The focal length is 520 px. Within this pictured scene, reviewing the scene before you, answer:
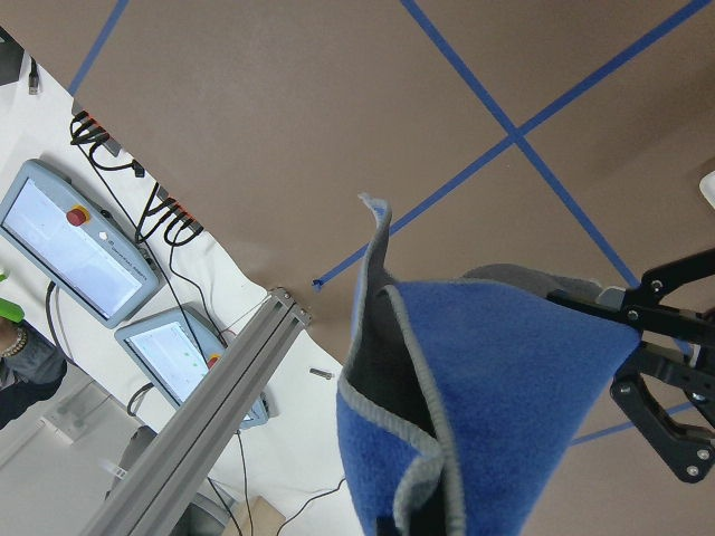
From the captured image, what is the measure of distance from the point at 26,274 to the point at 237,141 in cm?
72.0

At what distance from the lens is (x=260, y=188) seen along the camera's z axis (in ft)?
2.156

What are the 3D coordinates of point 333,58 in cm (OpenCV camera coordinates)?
(-2.7, -21.9, 54.4)

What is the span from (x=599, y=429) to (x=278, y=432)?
2.128 feet

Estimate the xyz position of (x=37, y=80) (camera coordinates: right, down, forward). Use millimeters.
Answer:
(-500, -289, 800)

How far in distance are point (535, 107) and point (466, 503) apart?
0.456m

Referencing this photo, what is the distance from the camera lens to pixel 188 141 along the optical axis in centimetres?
65.3

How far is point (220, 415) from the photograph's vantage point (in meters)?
0.564

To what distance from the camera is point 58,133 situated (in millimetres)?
843

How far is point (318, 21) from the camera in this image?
529mm

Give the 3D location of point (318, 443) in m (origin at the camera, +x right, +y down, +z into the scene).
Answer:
(-0.083, 0.369, 1.072)

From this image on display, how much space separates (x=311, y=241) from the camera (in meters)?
0.676

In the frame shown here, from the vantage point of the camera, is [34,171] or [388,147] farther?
[34,171]

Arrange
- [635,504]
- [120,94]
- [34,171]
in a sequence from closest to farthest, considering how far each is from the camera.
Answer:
[120,94], [635,504], [34,171]

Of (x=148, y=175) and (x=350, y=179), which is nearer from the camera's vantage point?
(x=350, y=179)

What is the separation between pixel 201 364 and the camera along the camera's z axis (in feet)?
3.293

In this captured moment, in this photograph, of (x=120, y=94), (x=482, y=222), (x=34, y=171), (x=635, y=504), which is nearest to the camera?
(x=482, y=222)

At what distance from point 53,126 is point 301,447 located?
76.2 cm

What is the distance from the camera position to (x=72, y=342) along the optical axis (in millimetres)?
1152

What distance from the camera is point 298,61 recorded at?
1.828 ft

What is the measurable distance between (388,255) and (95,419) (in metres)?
2.177

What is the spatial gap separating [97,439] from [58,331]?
138.7cm

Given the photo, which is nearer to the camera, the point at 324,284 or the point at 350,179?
the point at 350,179
